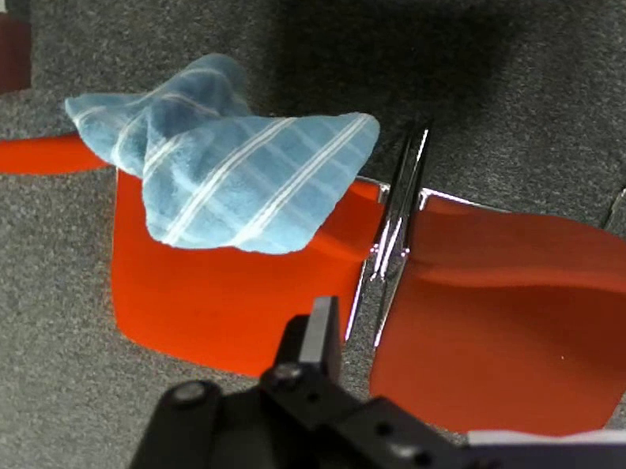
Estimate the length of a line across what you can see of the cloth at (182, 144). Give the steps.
Real size ≈ 29.5 cm
Edges: (70, 98), (334, 206)
Apparent size = √((334 - 70)² + (206 - 98)²) = 285 px
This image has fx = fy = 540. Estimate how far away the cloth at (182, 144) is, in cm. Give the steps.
Depth = focal length · real size / apparent size = 540 · 29.5 / 285 = 55.9 cm
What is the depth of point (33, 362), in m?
1.67
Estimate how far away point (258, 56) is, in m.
1.22
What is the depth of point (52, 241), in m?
1.48
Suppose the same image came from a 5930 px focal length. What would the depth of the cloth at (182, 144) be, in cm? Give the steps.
Depth = focal length · real size / apparent size = 5930 · 29.5 / 285 = 613.8 cm
